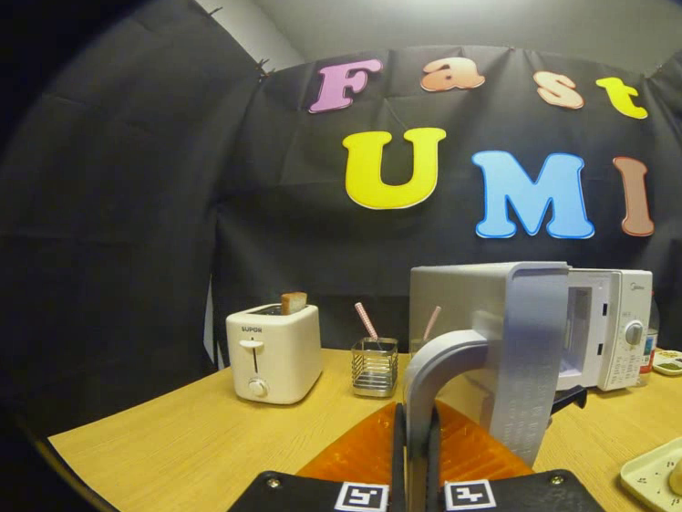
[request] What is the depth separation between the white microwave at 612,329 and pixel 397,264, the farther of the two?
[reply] I'd say 48.1 cm.
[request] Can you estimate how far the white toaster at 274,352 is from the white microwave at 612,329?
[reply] Roughly 53.0 cm in a straight line.
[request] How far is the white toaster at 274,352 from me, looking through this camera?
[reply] The camera is 43.0 cm from the white toaster at 274,352.
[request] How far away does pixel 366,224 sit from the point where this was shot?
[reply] It's about 82.0 cm away.
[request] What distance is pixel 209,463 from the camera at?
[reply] It's 25.3 cm away.
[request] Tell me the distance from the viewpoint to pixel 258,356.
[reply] It's roughly 43.0 cm from the lens.
